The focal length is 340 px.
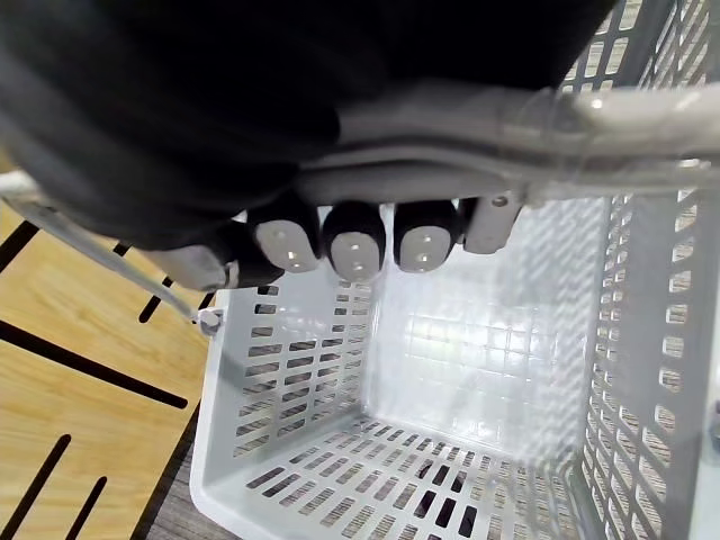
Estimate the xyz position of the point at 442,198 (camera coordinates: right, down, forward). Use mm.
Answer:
(20, -19, 75)

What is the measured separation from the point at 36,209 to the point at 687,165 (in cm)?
14.5

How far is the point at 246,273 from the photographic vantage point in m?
0.10

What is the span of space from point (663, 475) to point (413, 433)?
8.76 inches

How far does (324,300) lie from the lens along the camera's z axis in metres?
0.30

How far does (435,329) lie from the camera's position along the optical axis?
33.7 centimetres

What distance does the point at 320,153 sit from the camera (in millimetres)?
63

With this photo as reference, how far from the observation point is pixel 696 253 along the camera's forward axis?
4.43 inches

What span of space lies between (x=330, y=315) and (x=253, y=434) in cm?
11.4

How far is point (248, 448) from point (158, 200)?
0.24 meters

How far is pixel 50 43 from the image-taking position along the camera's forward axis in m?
0.04

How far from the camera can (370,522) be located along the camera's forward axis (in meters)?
0.21

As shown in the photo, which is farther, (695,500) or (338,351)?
(338,351)

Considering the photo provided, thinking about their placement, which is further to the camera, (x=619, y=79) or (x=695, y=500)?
(x=619, y=79)

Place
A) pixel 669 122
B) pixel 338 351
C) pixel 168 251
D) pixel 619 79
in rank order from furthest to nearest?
pixel 338 351, pixel 619 79, pixel 168 251, pixel 669 122

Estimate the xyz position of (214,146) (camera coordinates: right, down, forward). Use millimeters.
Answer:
(-22, -22, 54)

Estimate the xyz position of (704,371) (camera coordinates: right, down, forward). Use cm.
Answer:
(10.6, 2.7, 10.0)

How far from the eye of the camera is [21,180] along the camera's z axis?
0.255ft

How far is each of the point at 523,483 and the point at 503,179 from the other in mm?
283

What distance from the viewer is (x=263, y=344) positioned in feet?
0.84

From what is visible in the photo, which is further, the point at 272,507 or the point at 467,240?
the point at 272,507

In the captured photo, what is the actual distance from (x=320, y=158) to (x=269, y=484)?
0.24m

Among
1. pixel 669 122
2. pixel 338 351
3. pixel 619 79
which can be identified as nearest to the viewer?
pixel 669 122
